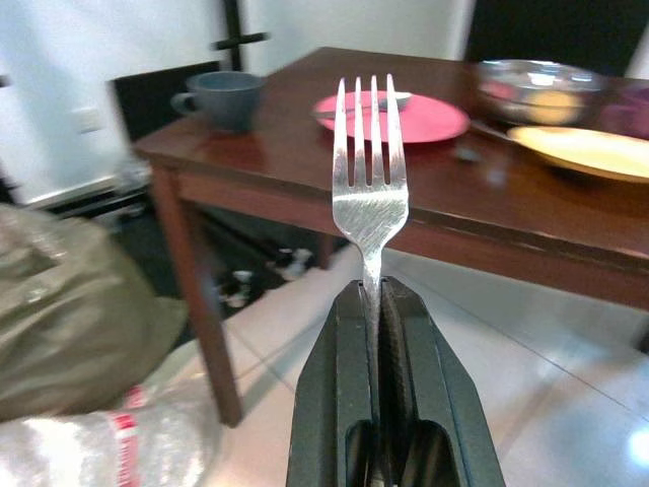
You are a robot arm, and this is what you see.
**Need depth of the surface at column 497, row 102 from the camera. [centimeters] Digits only.**
57.8

**How far is the surface at column 378, row 151 from me, looking through this camera? [centimeters] Digits only.**
13.2

**Tell me the distance between the camera and the surface at column 18, row 370. [centimeters] Digits only.**
66.5

**Distance of the surface at column 447, row 376 relative to the surface at column 497, row 102? [centimeters] Digits only.**
59.1

**As seen in the photo, which lies farther from the camera: the surface at column 319, row 391 or the surface at column 583, row 363?**
surface at column 583, row 363

**How far does the surface at column 292, row 200 lie from the point of view of this shot? [centimeters] Digits only.**
45.5

